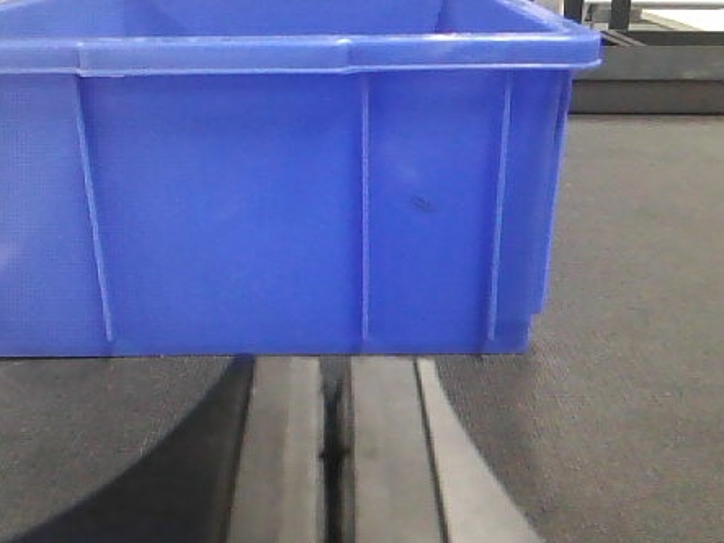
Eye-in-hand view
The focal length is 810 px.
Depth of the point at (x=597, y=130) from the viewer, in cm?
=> 92 centimeters, roughly.
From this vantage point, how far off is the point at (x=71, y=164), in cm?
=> It's about 37 centimeters away.
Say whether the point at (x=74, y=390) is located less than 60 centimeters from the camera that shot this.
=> Yes.
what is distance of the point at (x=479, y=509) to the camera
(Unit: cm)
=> Roughly 9 centimeters from the viewpoint.
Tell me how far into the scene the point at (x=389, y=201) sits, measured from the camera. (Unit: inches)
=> It's roughly 16 inches from the lens.
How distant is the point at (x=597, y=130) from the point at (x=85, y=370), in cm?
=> About 68 centimeters.
